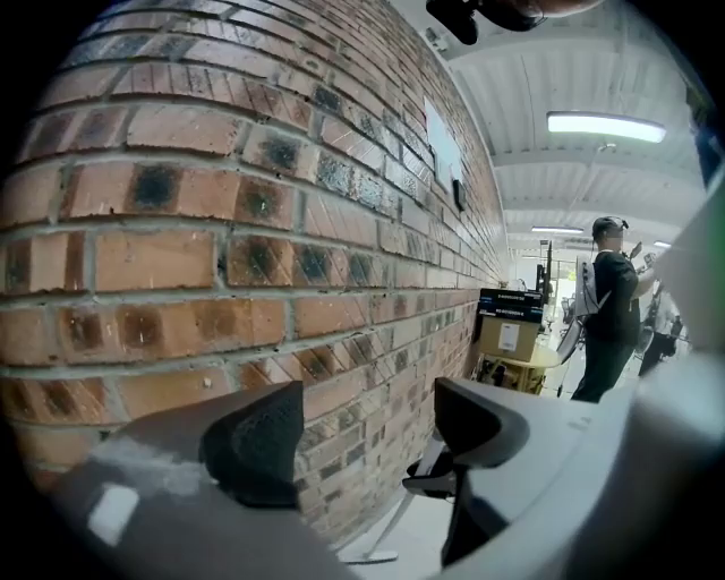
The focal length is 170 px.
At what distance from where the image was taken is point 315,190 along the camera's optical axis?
0.17 meters

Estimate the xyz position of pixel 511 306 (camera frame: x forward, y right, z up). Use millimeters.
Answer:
(776, 791, -62)

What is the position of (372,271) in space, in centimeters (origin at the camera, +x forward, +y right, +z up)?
(25.1, 0.8, 3.5)

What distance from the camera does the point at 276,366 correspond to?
0.534ft

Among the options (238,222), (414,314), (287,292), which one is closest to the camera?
(238,222)

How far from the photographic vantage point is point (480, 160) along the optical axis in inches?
34.93

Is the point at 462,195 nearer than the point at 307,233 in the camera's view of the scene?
No

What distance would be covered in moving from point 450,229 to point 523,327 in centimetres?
74.6

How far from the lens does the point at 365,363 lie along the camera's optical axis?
0.857ft

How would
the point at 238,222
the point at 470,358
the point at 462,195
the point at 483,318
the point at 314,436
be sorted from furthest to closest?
the point at 470,358
the point at 483,318
the point at 462,195
the point at 314,436
the point at 238,222

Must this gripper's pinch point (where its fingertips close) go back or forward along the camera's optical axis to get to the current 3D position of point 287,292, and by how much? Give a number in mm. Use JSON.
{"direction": "forward", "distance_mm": 56}

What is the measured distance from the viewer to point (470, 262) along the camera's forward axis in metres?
0.68

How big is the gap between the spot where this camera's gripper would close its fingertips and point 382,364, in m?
0.20

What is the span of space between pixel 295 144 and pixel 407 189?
21.8 cm

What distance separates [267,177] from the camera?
133mm

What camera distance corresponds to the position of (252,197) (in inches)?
5.03

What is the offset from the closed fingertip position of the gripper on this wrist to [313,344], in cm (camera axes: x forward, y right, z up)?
(8.3, -7.1, -0.6)

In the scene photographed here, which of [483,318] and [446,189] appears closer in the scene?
[446,189]

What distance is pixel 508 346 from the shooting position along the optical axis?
77.6cm

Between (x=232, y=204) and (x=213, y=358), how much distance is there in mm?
138

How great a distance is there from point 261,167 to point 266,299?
0.428 ft

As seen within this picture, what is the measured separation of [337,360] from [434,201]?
1.350ft

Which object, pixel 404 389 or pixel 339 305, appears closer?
pixel 339 305

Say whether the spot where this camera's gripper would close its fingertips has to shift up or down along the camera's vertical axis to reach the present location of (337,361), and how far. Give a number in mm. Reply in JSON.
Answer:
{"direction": "down", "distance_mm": 37}

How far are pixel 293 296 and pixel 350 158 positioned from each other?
0.648 ft

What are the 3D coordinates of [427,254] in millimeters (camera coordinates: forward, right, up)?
(368, 136, 92)

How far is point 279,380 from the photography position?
16.5 centimetres
